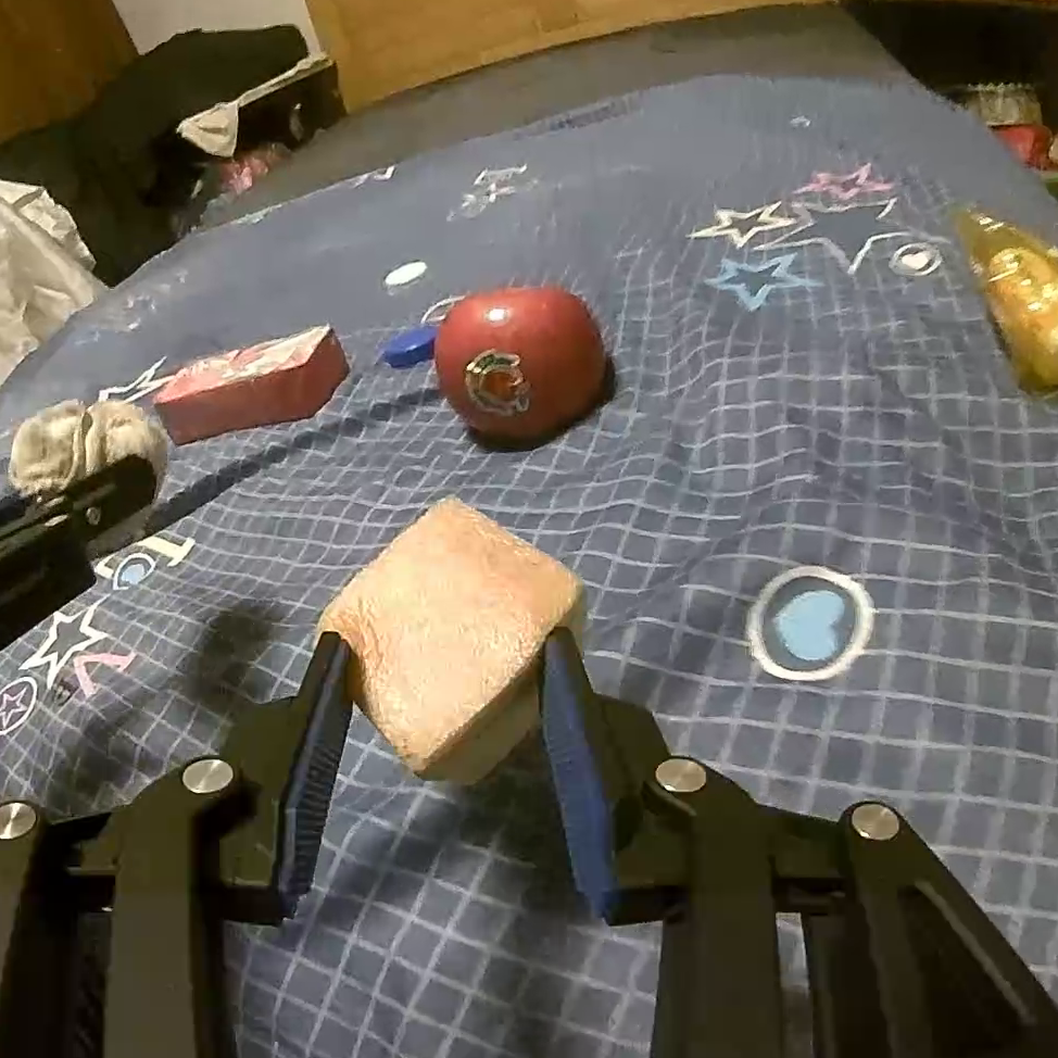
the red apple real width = 77 millimetres.
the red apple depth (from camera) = 283 millimetres.
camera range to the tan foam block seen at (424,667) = 121 millimetres.
